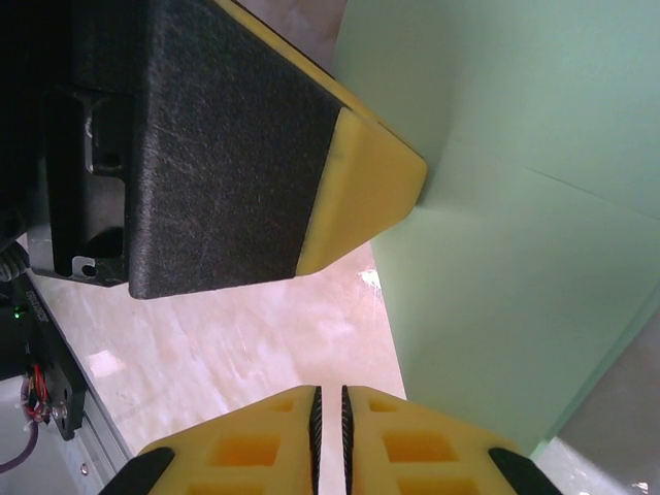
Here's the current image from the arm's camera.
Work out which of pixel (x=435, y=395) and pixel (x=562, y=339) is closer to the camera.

Pixel (x=562, y=339).

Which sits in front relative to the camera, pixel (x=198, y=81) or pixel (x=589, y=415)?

Pixel (x=198, y=81).

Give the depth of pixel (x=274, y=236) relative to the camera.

7.8 centimeters.

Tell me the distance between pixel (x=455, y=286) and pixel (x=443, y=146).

3.5 centimeters.

